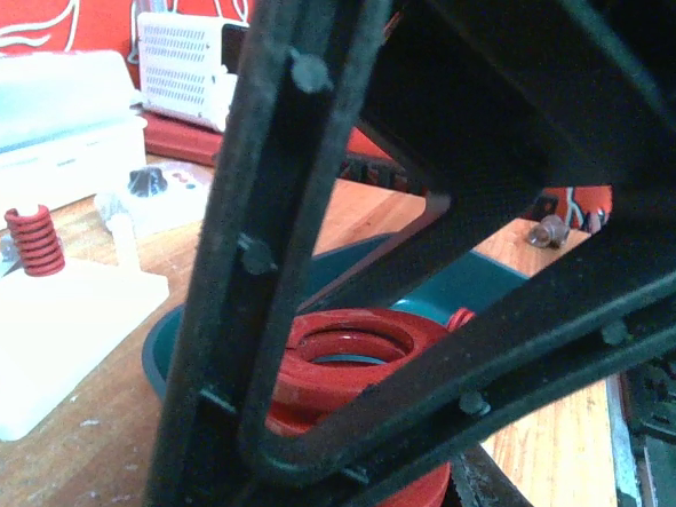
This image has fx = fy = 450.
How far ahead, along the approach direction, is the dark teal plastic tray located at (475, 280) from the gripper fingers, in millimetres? 243 millimetres.
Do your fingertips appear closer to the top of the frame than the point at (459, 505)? Yes.
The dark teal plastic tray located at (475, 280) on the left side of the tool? No.
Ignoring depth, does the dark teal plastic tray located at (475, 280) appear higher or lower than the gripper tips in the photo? Higher.
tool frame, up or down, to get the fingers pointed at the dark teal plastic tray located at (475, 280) Down.
